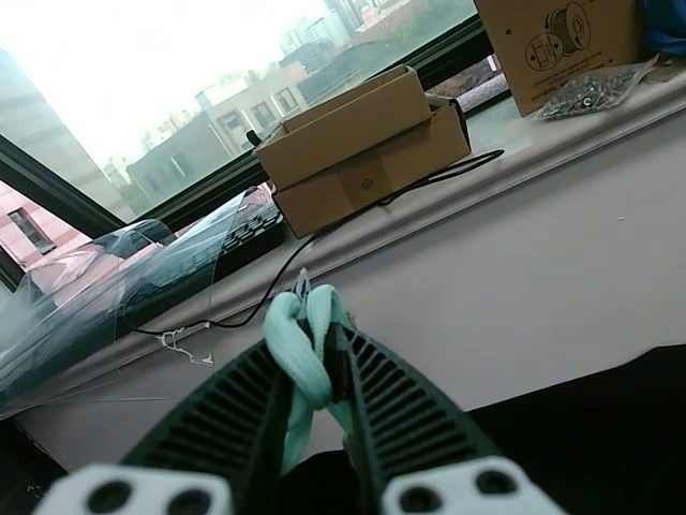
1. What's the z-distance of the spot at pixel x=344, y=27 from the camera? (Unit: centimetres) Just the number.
83.3
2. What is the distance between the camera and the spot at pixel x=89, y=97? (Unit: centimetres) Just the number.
87.0
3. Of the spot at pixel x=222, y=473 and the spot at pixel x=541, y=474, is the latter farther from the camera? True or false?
true
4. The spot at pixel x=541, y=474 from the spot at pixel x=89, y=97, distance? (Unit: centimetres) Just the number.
91.6
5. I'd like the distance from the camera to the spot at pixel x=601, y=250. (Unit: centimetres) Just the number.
46.1
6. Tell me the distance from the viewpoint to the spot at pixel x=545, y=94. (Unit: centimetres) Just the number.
48.8
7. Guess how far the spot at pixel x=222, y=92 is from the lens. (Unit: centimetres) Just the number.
87.3
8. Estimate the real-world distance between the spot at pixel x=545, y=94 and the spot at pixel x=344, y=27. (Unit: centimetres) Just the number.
46.5
